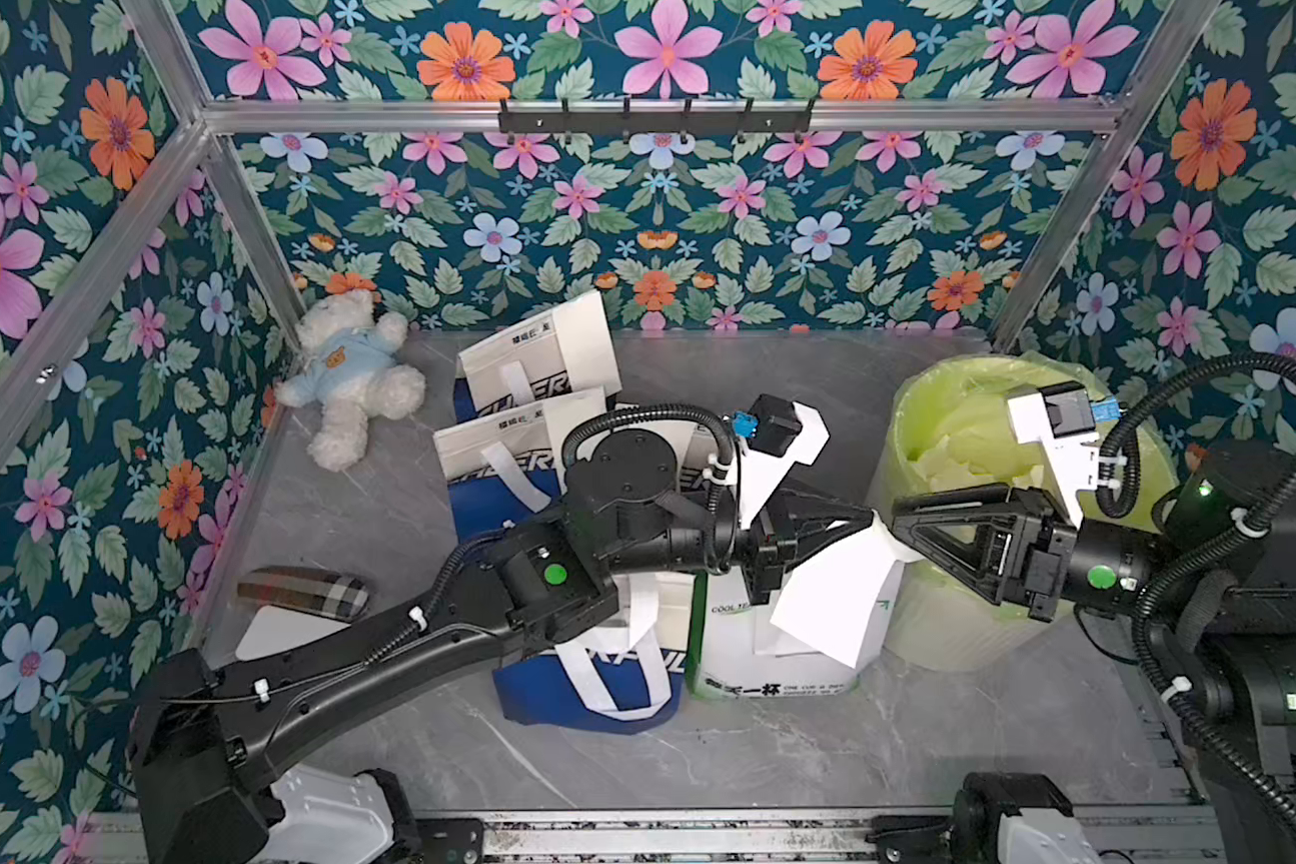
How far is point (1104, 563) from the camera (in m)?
0.46
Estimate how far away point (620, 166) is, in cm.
102.9
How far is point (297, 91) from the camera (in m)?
0.94
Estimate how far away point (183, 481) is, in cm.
96.0
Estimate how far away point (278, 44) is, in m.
0.89
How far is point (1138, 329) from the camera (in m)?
0.96
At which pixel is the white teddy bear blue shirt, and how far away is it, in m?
(353, 374), 1.071 m
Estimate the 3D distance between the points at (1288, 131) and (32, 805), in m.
1.41
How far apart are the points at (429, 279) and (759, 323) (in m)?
0.55
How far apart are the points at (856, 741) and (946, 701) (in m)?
0.12
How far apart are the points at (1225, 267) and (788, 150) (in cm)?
52.4
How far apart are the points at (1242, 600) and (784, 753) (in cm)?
52.6
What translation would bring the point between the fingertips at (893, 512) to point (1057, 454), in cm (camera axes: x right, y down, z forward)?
8.7, -4.5, -5.0
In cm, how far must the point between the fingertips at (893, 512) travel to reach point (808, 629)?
11.3
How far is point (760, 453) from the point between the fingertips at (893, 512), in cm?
11.5
